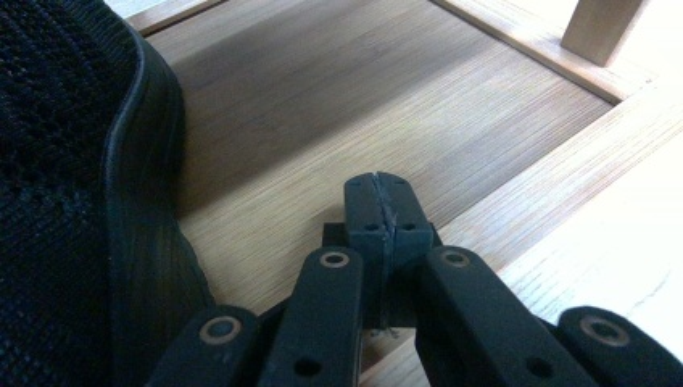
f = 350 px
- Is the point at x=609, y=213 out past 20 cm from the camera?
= nope
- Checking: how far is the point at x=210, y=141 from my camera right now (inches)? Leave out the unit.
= 5.8
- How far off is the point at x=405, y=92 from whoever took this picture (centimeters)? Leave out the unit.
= 14.7
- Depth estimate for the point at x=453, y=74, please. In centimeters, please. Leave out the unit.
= 14.8
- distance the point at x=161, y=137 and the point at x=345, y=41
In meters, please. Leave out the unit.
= 0.096
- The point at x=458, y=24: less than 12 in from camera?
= yep
